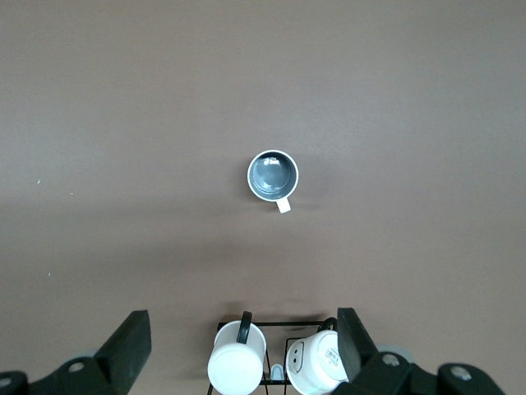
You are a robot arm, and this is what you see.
[request] How much lateral travel brings the tool tip in line with the cup located at 273,170? I need it in centimeters. Round it.
[reply] 3 to the right
[request] How far should the end effector advance along its axis to be level with the cup located at 273,170? I need it in centimeters. Round it.
[reply] 43
[request] how much up/down does the arm need to go, in the gripper frame, to face the cup located at 273,170 straight on
I need it in centimeters. Round it.
[reply] 6 up
